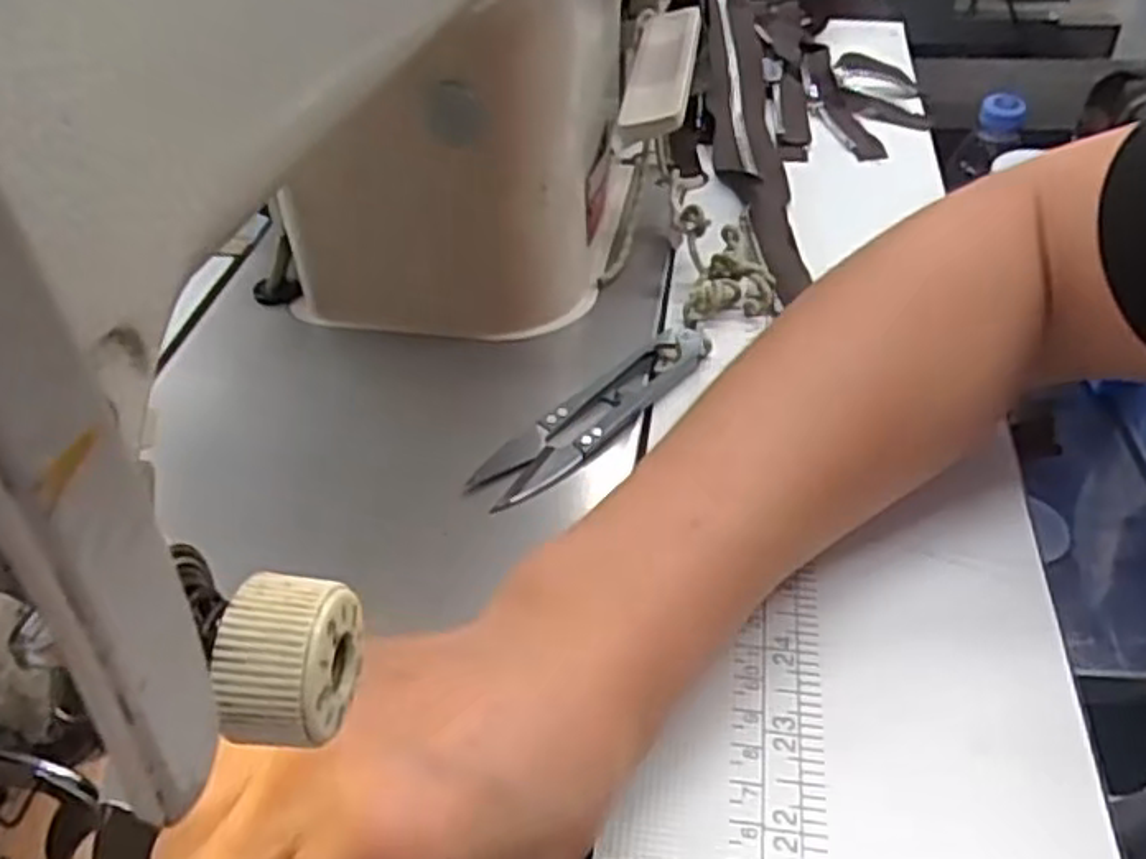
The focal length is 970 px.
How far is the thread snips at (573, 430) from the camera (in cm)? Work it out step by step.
Endpoints: (467, 494), (699, 330)
Real span ~ 9.7 cm
Span in pixels = sqrt((699 - 467)**2 + (494 - 330)**2) = 284 px
Distance from the camera = focal length * real span / span in pixels = 970 * 9.7 / 284 = 33.1 cm
